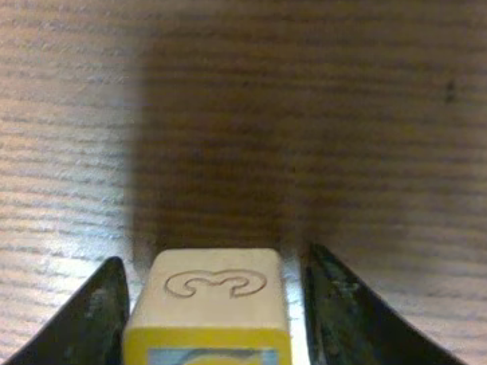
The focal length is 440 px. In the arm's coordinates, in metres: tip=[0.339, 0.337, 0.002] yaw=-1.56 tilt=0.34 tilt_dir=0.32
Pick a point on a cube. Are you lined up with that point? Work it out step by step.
Cube: at (207, 326)
Where the gripper would land: (204, 290)
Offset right in the image ≈ 0.004 m
Offset up in the image ≈ 0.006 m (as if seen from straight overhead; perspective puts the point's pixel below the landing spot)
Image right, in the arm's axes = (cos(yaw), sin(yaw)) = (cos(-1.56), sin(-1.56)) = (0.011, -1.000)
Image up, in the arm's axes = (-sin(yaw), cos(yaw)) = (1.000, 0.011)
Move = offset right × image right + offset up × image up = 0.004 × (0.011, -1.000) + 0.006 × (1.000, 0.011) = (0.006, -0.004) m
Goal = tip + move = (0.339, 0.337) + (0.006, -0.004) = (0.345, 0.333) m
Length of the move = √(0.006² + (-0.004)²) = 0.007 m
Lined up (within 0.02 m)? 0.007 < 0.02, so yes
